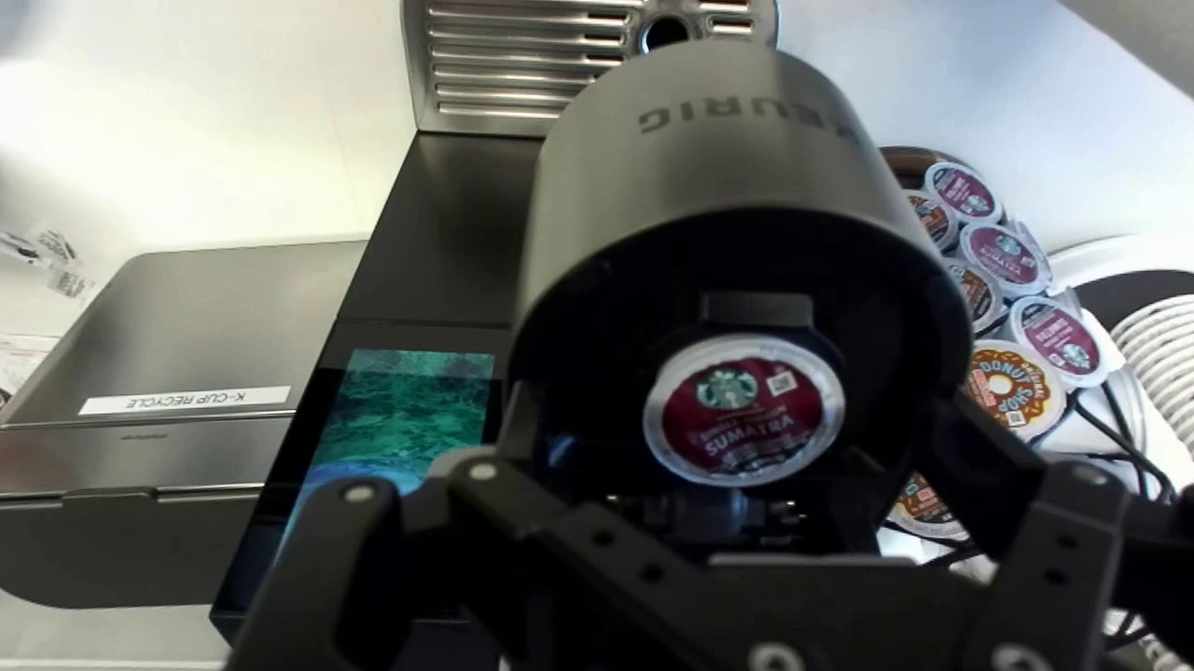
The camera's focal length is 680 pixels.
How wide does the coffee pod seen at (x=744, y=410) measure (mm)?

50 mm

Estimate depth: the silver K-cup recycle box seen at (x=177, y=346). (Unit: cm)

42.4 cm

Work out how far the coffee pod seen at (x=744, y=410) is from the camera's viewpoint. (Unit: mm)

170 mm

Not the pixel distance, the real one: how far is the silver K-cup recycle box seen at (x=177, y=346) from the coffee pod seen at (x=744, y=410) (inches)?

15.4 in

